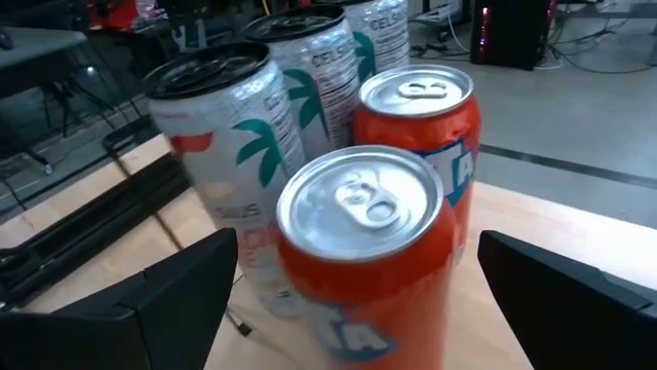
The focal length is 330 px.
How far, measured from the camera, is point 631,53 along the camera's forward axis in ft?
7.27

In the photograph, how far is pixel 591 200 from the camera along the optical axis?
134.6 centimetres

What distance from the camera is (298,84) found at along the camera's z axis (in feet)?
0.53

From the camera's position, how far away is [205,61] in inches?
5.54

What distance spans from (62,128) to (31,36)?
276.5cm

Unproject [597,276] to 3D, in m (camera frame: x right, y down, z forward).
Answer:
(0.058, 0.020, 0.073)

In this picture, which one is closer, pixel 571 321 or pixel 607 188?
pixel 571 321

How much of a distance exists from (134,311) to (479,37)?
9.522ft

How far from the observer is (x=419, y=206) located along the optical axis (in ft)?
0.35

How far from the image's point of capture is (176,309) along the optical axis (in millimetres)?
70

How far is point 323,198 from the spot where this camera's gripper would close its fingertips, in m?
0.02

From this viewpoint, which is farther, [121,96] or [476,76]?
[121,96]

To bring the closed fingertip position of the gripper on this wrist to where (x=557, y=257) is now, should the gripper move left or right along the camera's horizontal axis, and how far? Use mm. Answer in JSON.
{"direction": "right", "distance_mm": 46}

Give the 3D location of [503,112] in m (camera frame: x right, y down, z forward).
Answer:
(0.989, -0.424, 1.948)

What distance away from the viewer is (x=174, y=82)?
0.13 meters

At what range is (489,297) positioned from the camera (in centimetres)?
20.3

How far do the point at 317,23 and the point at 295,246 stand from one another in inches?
4.56

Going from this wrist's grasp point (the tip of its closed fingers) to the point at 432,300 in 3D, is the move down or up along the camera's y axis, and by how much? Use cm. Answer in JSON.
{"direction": "down", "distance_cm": 2.0}

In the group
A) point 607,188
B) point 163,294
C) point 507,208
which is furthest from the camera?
point 607,188

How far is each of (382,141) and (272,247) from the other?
0.07 metres

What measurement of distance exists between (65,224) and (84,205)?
0.03m

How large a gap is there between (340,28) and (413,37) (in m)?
3.34

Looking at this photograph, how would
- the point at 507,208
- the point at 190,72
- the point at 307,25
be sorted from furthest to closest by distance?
the point at 507,208 → the point at 307,25 → the point at 190,72

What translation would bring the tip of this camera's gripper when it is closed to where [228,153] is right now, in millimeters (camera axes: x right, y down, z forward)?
(-52, -31, 21)

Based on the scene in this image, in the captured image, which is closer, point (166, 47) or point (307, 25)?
point (307, 25)

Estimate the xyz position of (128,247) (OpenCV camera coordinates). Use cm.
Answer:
(-22.4, 6.8, 35.9)

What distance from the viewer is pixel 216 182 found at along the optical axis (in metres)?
0.14
